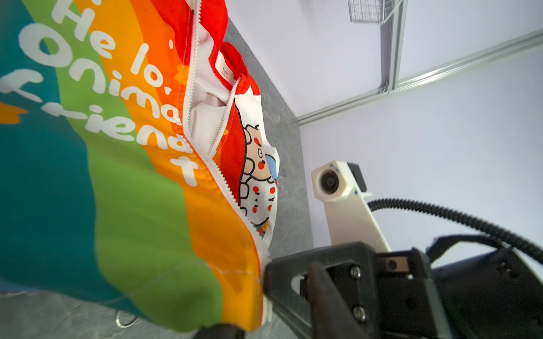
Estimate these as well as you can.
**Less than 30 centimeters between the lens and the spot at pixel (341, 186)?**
Yep

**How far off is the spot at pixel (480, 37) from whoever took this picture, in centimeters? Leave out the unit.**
60.1

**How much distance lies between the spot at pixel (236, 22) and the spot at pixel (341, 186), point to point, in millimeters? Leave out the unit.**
517

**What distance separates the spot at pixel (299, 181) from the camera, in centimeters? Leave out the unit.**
70.1

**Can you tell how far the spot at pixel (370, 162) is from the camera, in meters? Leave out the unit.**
0.743

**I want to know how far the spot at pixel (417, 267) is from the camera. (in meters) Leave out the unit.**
0.126

